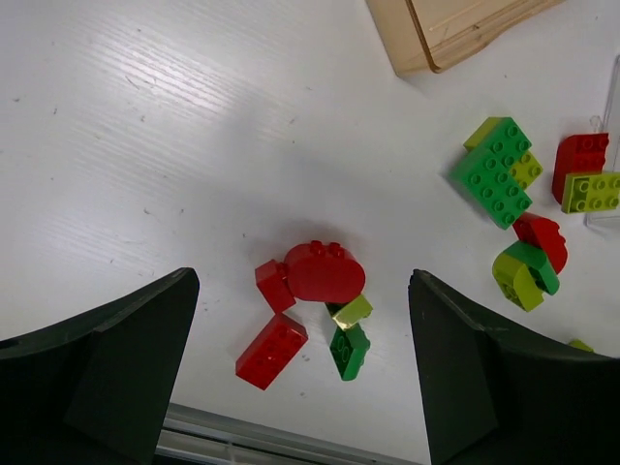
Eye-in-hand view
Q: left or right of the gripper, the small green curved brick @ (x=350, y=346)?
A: Right
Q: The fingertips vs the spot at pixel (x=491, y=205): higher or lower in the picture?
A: Lower
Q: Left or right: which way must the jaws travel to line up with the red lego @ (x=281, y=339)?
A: Left
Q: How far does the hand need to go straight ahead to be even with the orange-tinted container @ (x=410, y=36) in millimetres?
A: About 168 mm
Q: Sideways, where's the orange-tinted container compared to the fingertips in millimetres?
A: 68 mm right
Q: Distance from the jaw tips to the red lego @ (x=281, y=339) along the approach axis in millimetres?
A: About 54 mm
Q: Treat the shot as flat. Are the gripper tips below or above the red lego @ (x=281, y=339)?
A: Above
